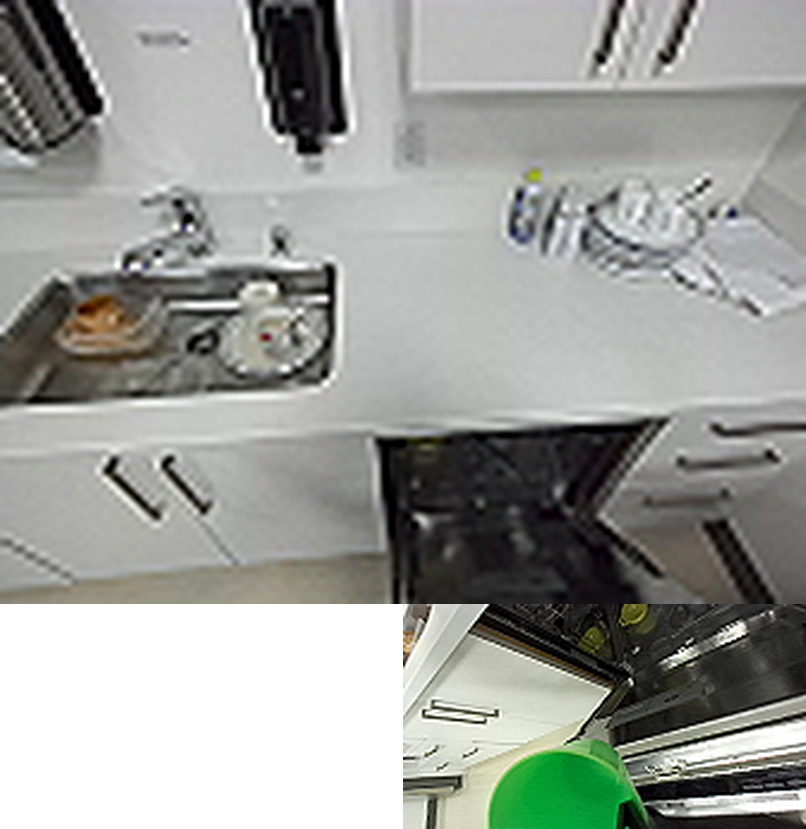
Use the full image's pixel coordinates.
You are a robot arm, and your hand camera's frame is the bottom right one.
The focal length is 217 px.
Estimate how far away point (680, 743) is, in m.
0.30
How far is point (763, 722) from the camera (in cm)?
25.4
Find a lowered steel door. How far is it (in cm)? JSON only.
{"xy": [742, 748], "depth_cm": 25.3}
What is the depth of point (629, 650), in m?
0.99
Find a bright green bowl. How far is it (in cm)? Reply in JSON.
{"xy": [555, 789], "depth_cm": 17.7}
